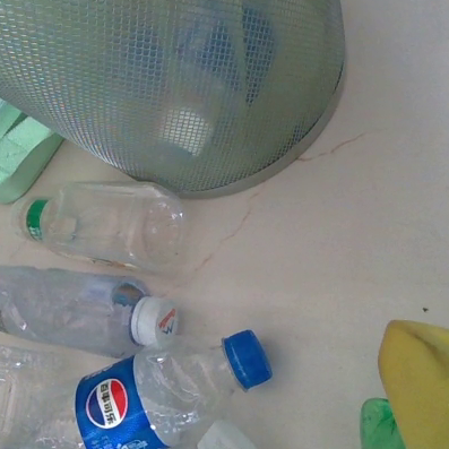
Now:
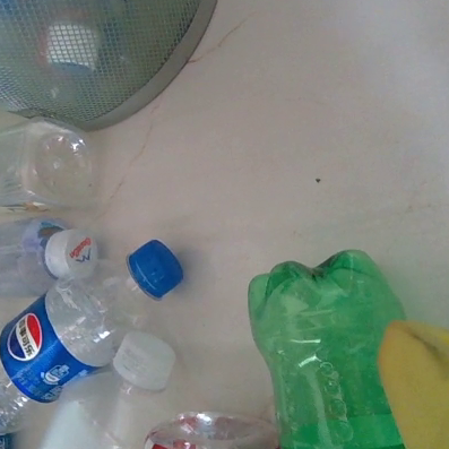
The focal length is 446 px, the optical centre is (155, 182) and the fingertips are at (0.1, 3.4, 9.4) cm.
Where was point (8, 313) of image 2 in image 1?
[82, 369]
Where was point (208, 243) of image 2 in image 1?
[299, 343]
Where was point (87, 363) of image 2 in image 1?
[166, 443]
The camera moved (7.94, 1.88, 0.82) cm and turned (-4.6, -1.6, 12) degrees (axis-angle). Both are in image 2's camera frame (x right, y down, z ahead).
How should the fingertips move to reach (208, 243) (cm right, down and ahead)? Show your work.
In image 1: (299, 343)
Lens distortion: small
With the camera's turn undone = (299, 343) rotated by (4.6, 1.6, -12) degrees = (336, 271)
Disparity in x = 336 - 208 = 128 px
Pixels from centre = 336 - 155 = 181 px
Depth = (focal length * move right - pixels from centre * move ahead) / disparity = (446 * 7.94 - 181 * 0.82) / 128 = (3541.24 - 148.42) / 128 = 3392.82 / 128 = 26.5 cm
Right of the camera = (x - centre x) * depth / focal length = (208 - 155) * 26.5 / 446 = 3.1 cm
Down from the camera = (y - centre y) * depth / focal length = (243 - 182) * 26.5 / 446 = 3.6 cm
From the fingertips = (right, down, depth) - fingertips = (3.1, 3.6, 26.5) - (0.1, 3.4, 9.4) = (3.0, 0.2, 17.1) cm
Between the fingers? no
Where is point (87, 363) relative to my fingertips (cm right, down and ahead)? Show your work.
In image 1: (166, 443)
Lens distortion: small
With the camera's turn undone = (166, 443) rotated by (4.6, 1.6, -12) degrees = (226, 389)
Disparity in x = 226 - 87 = 139 px
Pixels from centre = 226 - 155 = 71 px
Depth = (focal length * move right - pixels from centre * move ahead) / disparity = (446 * 7.94 - 71 * 0.82) / 139 = (3541.24 - 58.22) / 139 = 3483.02 / 139 = 25.1 cm
Right of the camera = (x - centre x) * depth / focal length = (87 - 155) * 25.1 / 446 = -3.8 cm
Down from the camera = (y - centre y) * depth / focal length = (363 - 182) * 25.1 / 446 = 10.2 cm
From the fingertips = (right, down, depth) - fingertips = (-3.8, 10.2, 25.1) - (0.1, 3.4, 9.4) = (-3.9, 6.8, 15.7) cm
Between the fingers? no
